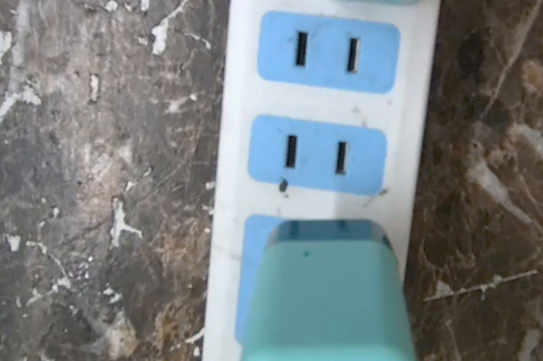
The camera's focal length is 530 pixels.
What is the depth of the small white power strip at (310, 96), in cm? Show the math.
Physical size: about 5.0 cm
Edge pixels: (223, 89), (425, 106)
Size in pixels = sqrt((425 - 223)^2 + (106 - 89)^2) = 203 px
Distance = focal length * physical size / size in pixels = 530 * 5.0 / 203 = 13.1 cm
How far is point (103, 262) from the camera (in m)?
0.169
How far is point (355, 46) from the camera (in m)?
0.126
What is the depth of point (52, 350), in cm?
17.4
